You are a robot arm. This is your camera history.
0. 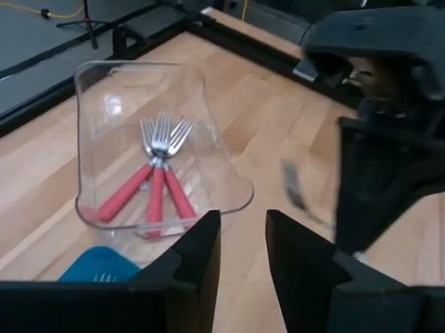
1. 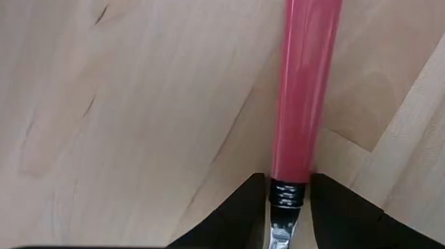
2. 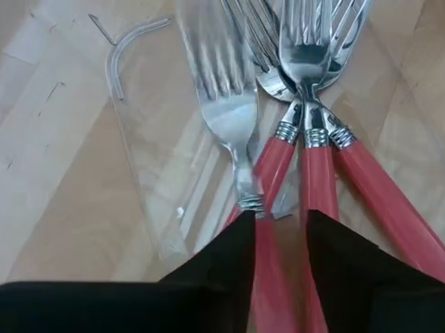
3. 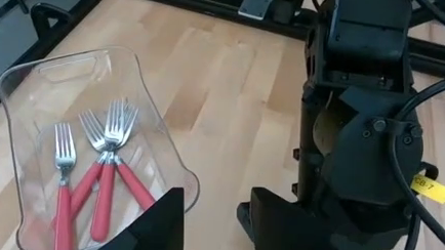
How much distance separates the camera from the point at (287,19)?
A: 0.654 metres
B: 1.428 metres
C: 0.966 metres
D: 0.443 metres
A
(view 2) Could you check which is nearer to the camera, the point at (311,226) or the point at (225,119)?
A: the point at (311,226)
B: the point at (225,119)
A
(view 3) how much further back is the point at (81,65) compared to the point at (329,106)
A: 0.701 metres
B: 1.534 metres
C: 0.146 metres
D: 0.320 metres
C
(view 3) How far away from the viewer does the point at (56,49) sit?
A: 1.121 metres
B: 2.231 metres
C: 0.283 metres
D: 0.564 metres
D
